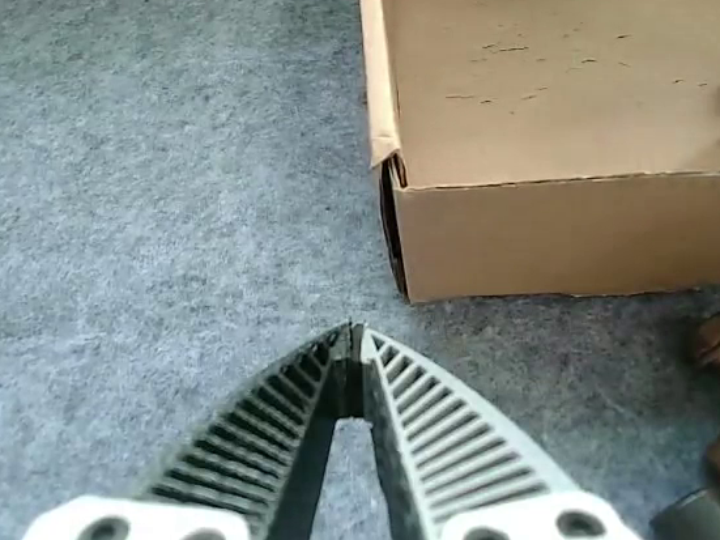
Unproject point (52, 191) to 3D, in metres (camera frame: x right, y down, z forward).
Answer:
(-0.106, -0.027, 0.207)

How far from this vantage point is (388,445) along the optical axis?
100mm

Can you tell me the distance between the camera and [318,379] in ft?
0.38

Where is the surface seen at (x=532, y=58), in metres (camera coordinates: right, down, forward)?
(0.062, -0.077, 0.210)

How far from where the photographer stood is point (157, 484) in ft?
0.28

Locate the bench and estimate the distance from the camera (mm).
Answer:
(122, 136), 217 mm

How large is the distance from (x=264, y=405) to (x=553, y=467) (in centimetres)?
4.8

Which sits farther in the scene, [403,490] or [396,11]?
[396,11]

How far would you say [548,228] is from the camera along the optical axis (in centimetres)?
13.3

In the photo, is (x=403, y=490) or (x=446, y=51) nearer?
(x=403, y=490)

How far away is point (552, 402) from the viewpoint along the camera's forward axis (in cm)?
15.4

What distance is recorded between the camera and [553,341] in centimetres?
16.2

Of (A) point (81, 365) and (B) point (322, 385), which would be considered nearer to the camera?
(B) point (322, 385)

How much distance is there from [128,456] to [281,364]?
0.225 ft

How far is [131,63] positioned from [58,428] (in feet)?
0.47

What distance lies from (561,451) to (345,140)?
120mm

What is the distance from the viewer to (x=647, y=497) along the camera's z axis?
0.466 ft

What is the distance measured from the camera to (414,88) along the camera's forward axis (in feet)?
0.68
